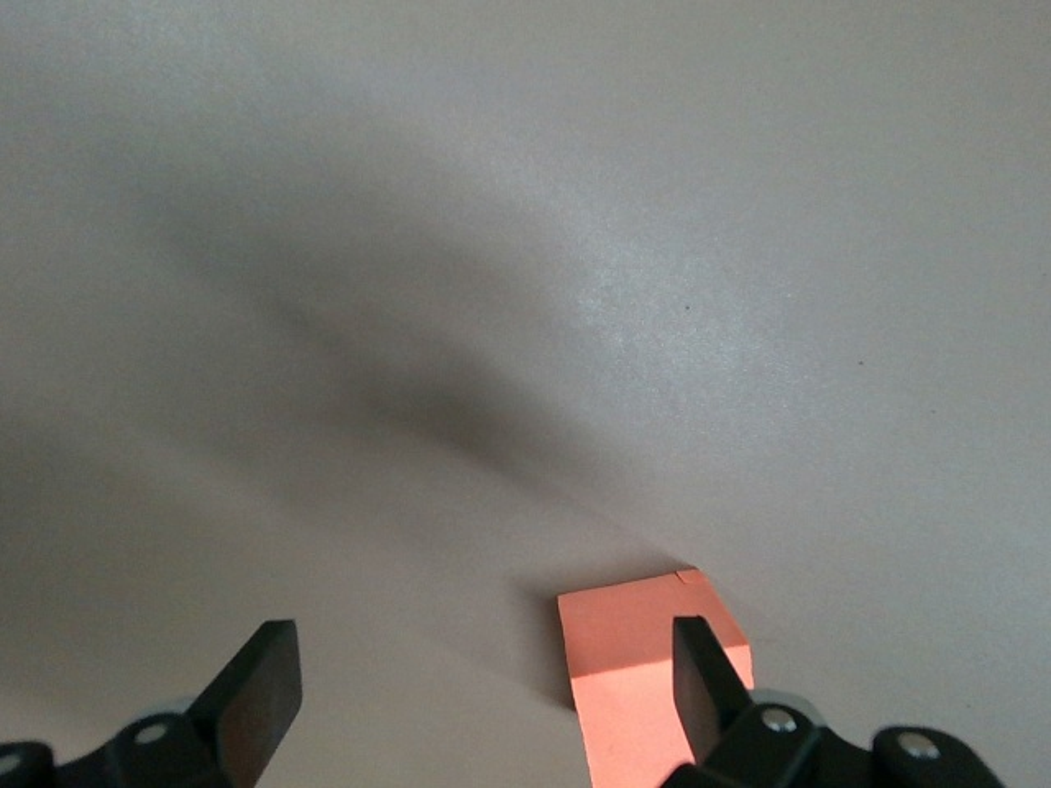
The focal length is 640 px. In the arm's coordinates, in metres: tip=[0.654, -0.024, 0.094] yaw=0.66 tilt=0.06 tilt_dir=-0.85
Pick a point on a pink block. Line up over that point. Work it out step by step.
Pink block: pixel (614, 624)
Spot straight below the gripper: (499, 498)
Error right in the image ~ 0.044 m
Error up in the image ~ -0.041 m
Image right, in the arm's axes = (cos(yaw), sin(yaw)) = (cos(0.66), sin(0.66)) = (0.790, 0.613)
Image up, in the arm's axes = (-sin(yaw), cos(yaw)) = (-0.613, 0.790)
Move = error right * image right + error up * image up = 0.044 * (0.790, 0.613) + (-0.041) * (-0.613, 0.790) = (0.060, -0.005) m
Goal = tip + move = (0.654, -0.024) + (0.060, -0.005) = (0.714, -0.029) m
Length of the move = sqrt(0.060**2 + (-0.005)**2) = 0.060 m
Lined up already (within 0.02 m)? 0.060 >= 0.02, so no
